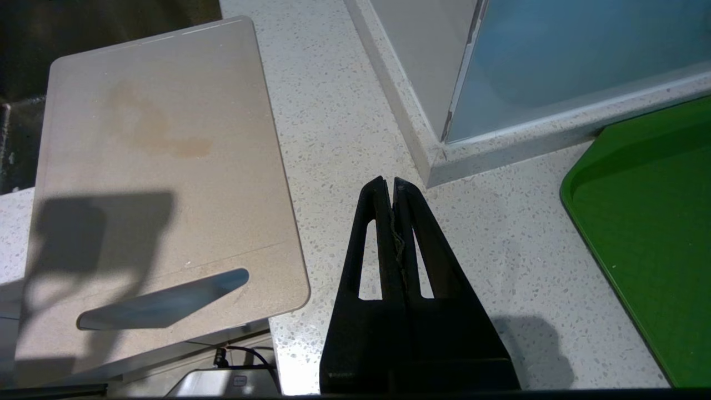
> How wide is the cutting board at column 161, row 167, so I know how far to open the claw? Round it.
I'd put it at 27 cm.
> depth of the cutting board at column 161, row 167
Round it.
The depth is 40 cm.
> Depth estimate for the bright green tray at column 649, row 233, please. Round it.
Somewhere near 34 cm.
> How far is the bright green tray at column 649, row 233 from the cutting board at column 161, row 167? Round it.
About 51 cm, straight-line.
